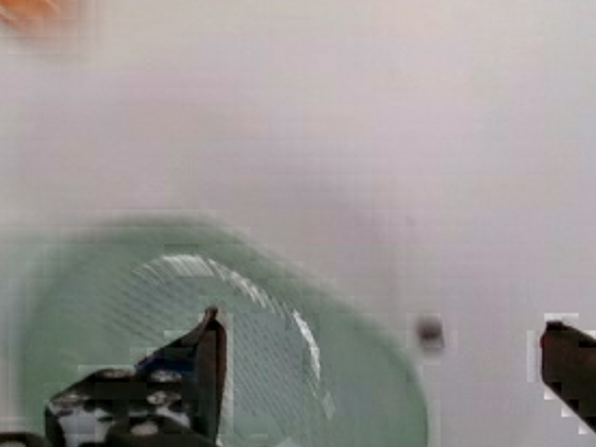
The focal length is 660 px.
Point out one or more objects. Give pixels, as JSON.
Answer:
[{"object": "strainer", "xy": [260, 324]}]

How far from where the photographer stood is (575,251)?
39.3cm

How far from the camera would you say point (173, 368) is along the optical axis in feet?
0.418

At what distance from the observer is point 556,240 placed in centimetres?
39.3

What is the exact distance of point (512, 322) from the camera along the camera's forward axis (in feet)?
1.278
